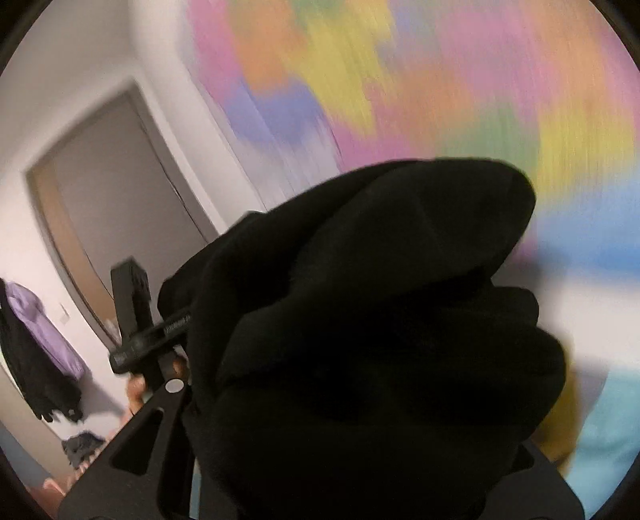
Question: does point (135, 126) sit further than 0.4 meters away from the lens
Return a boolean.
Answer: True

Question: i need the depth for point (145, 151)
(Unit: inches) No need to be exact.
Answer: It's roughly 43 inches from the lens.

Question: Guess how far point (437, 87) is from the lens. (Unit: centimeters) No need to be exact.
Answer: 13 centimeters from the camera.

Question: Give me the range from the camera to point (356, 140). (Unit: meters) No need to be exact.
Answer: Close to 0.22 meters.

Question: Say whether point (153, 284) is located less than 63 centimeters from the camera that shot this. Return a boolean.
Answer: False

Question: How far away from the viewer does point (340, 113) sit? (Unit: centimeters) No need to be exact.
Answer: 21 centimeters.

